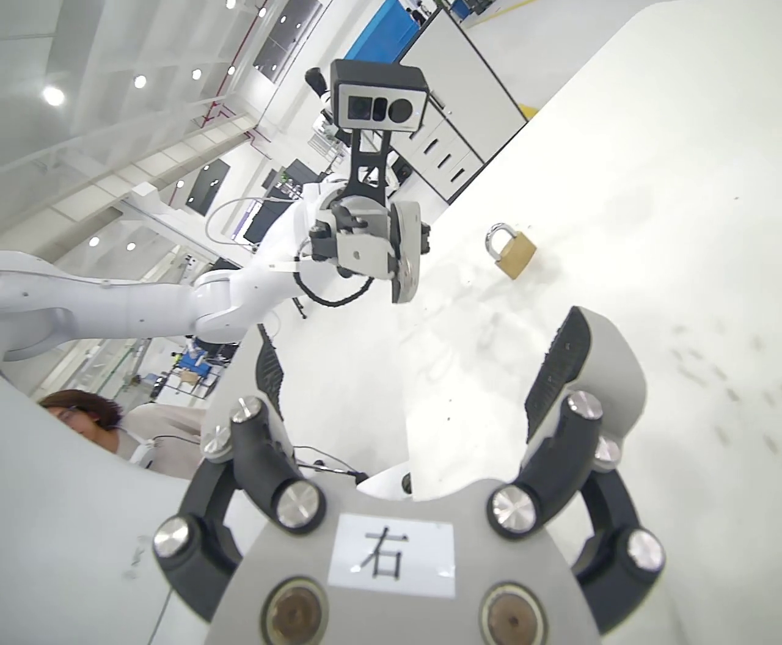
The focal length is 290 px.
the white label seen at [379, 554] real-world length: 2.2 cm.
